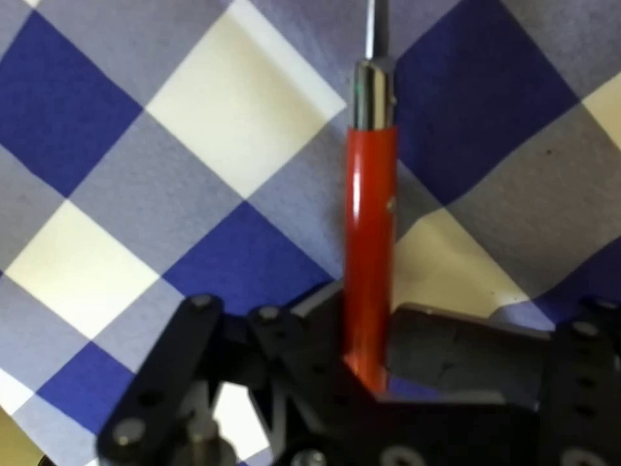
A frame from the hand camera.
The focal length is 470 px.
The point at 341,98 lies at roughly 13.8 cm from the camera.
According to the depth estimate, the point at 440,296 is 16.4 cm from the camera.
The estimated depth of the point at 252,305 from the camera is 17.2 cm.
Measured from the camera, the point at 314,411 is 9.4 cm away.
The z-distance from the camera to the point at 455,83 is 13.4 cm.
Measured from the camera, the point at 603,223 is 14.9 cm away.
